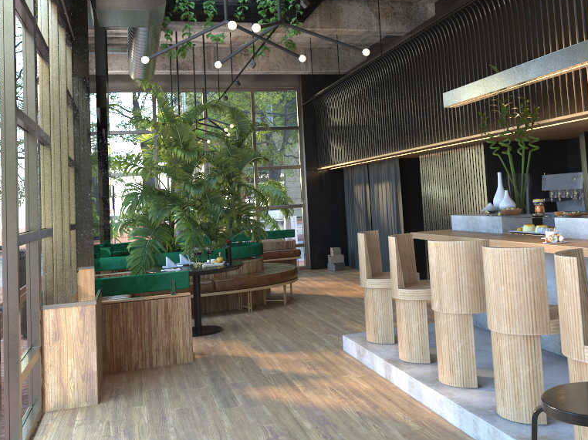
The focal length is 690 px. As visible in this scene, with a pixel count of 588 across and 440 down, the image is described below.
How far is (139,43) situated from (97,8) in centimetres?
223

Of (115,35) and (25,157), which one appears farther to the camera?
(115,35)

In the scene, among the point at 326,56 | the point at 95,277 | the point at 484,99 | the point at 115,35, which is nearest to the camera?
the point at 95,277

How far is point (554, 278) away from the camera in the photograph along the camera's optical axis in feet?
17.1

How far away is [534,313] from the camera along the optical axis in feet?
12.3

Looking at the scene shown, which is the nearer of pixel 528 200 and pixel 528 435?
pixel 528 435

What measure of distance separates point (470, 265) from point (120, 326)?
3474 mm

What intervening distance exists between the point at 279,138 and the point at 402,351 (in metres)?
9.26

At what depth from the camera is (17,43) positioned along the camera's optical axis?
16.2ft

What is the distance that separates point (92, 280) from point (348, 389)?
2.13 meters

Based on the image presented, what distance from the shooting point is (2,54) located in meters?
4.36

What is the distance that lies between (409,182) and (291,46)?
10.8ft

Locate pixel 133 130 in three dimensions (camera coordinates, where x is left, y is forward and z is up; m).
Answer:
(3.09, 13.56, 1.75)

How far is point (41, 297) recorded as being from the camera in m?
5.47

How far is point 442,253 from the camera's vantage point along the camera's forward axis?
462 centimetres

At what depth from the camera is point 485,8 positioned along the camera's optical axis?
697 cm

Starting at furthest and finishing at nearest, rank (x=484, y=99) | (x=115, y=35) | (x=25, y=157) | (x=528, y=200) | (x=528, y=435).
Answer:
(x=115, y=35) > (x=484, y=99) > (x=528, y=200) > (x=25, y=157) > (x=528, y=435)

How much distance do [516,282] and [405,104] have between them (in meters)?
6.01

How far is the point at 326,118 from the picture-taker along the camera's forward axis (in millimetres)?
13383

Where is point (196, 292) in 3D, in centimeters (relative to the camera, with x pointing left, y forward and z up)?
(111, 820, -82)

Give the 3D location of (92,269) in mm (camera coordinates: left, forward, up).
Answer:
(1539, 5549, -365)

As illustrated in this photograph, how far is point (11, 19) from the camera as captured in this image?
4.41m

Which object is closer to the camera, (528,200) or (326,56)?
(528,200)
